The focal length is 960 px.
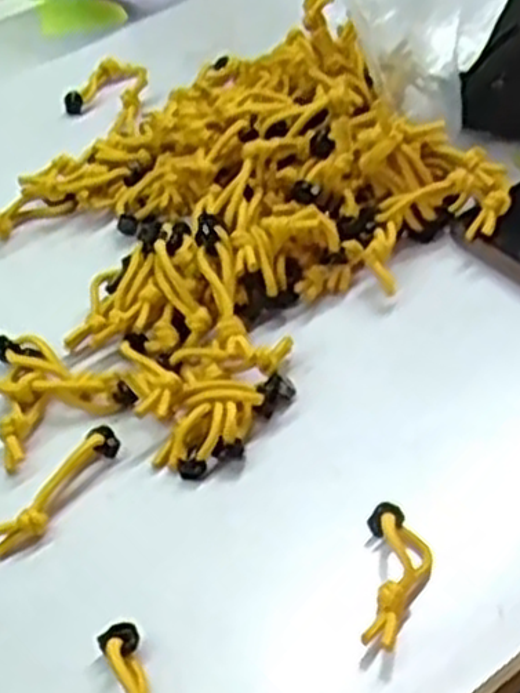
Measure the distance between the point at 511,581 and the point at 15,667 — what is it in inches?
6.67

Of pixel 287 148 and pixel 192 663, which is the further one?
pixel 287 148

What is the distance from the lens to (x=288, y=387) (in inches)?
15.47

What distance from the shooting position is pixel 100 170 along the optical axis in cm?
48.7

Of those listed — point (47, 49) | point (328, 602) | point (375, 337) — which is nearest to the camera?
point (328, 602)

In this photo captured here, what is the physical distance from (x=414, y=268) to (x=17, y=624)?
242 mm

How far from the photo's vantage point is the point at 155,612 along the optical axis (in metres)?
0.316

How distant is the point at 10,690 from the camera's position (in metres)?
0.300

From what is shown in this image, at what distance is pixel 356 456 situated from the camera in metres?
0.375

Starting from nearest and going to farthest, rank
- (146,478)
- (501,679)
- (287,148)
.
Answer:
(501,679)
(146,478)
(287,148)

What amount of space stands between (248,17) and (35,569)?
45.2cm

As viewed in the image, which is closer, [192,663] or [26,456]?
[192,663]

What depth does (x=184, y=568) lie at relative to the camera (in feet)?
1.087

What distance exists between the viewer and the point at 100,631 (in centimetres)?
30.8

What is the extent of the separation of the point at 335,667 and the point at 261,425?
0.354ft

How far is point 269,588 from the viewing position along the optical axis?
0.328 metres

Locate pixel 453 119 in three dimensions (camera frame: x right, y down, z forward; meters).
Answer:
(0.102, -0.119, 0.522)

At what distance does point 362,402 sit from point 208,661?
133mm

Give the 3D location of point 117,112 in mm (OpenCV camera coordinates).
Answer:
(-81, -132, 558)

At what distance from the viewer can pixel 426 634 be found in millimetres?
312

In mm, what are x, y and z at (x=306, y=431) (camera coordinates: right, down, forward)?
(19, 34, 381)

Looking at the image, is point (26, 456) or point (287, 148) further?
point (287, 148)

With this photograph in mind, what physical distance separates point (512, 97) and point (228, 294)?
0.681 feet
